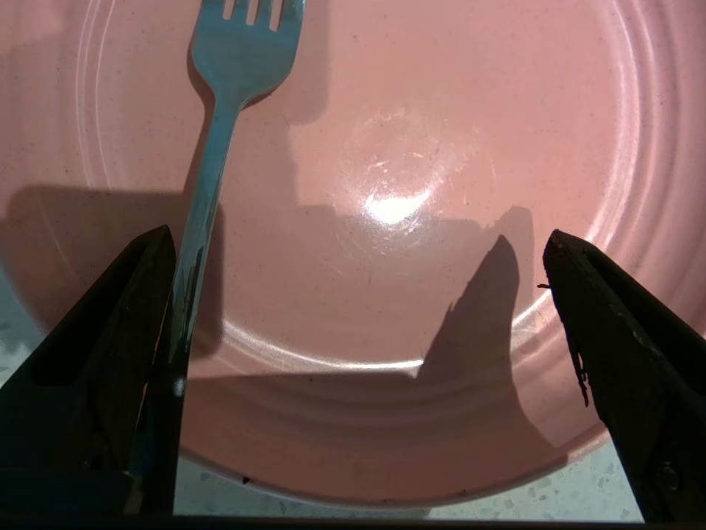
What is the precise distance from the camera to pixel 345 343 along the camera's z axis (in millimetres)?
127

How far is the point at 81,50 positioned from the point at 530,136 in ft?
0.39

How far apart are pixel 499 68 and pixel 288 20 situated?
0.197 ft

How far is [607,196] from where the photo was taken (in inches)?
5.59

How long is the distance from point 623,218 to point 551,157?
0.03 meters

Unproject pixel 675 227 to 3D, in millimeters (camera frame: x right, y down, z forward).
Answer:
(88, -10, 138)

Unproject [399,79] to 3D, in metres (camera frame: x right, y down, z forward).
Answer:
(0.012, -0.051, 0.133)

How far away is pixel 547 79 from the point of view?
14.1 cm

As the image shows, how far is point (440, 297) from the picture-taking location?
0.445ft

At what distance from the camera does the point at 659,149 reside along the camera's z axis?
14.1 centimetres

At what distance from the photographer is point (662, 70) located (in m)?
0.14

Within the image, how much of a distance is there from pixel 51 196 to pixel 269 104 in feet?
0.20

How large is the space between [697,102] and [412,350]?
10.4 cm

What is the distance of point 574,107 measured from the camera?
0.467ft

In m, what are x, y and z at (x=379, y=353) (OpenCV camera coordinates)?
(0.007, 0.024, 0.128)

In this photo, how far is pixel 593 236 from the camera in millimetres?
140

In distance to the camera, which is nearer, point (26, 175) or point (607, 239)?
point (26, 175)

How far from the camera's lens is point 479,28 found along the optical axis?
0.14m

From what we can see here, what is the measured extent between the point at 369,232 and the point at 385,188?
13mm
